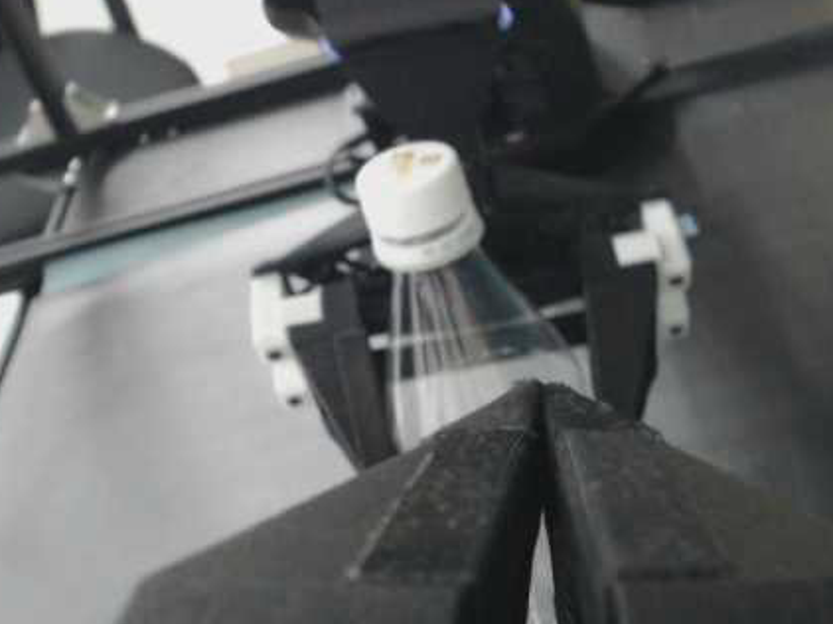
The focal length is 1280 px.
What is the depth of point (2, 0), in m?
0.942
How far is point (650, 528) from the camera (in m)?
0.100
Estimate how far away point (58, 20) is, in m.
2.399
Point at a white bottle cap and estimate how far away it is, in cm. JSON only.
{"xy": [417, 206], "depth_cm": 35.5}
